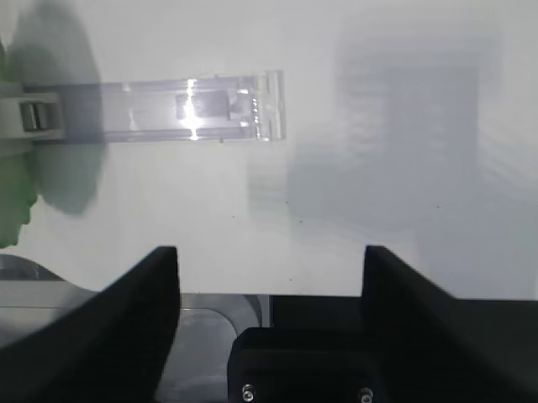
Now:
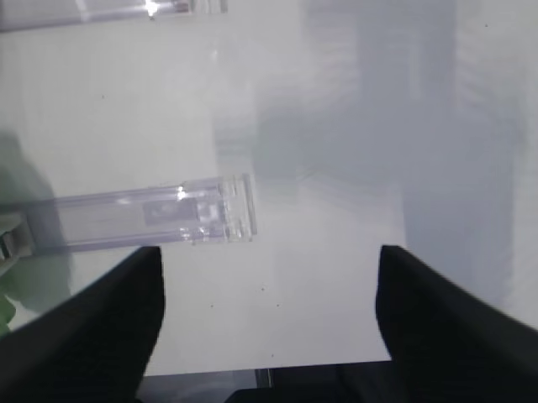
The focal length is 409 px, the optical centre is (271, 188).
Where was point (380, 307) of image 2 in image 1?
on the gripper
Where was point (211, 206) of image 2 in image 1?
[243, 102]
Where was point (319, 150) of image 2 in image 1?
[355, 50]
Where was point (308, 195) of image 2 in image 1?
[340, 97]
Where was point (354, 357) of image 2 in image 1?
hidden
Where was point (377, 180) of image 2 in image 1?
[412, 86]
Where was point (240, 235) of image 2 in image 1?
[269, 138]
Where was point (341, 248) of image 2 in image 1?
[370, 159]
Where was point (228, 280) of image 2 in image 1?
[253, 185]
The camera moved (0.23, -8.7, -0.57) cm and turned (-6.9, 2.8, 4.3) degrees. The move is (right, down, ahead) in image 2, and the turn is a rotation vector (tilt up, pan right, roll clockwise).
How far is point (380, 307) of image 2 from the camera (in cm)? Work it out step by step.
Match in image 1: it moves with the camera, so can't triangulate
Estimated depth: about 11.8 cm
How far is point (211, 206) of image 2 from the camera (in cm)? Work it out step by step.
Match in image 1: (243, 102)
Lens distortion: small
Corrected for the turn = (243, 102) rotated by (6.9, -2.8, -4.3) degrees = (213, 52)
Shift in y = 52 - 206 = -154 px
Pixels from centre = 52 - 188 = -136 px
Depth = (focal length * move down - pixels from centre * move ahead) / shift = (409 * (-8.7) - (-136) * (-0.57)) / (-154) = (-3558.3 - 77.52) / (-154) = -3635.82 / (-154) = 23.6 cm
